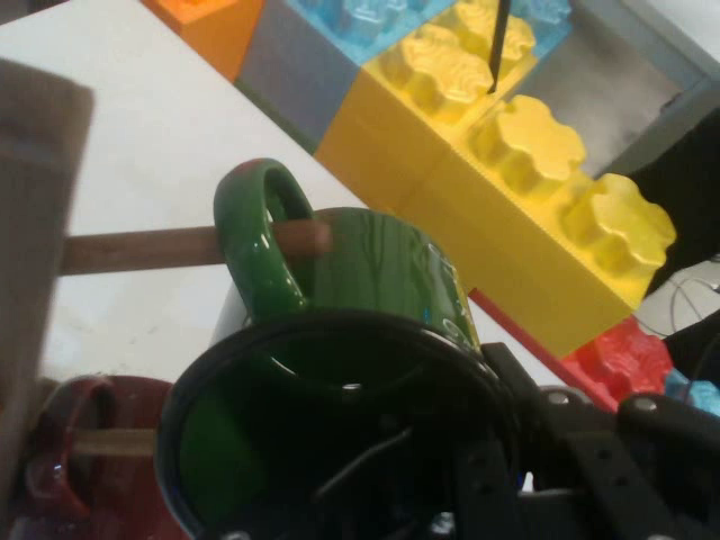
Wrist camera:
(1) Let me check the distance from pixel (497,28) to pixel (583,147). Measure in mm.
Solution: 194 mm
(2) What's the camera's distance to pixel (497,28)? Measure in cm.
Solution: 90.7 cm
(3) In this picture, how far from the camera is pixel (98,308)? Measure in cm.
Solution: 45.2 cm
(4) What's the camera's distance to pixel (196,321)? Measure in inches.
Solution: 18.8 in
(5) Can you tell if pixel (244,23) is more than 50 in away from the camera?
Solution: Nope
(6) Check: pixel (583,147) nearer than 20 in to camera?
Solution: Nope
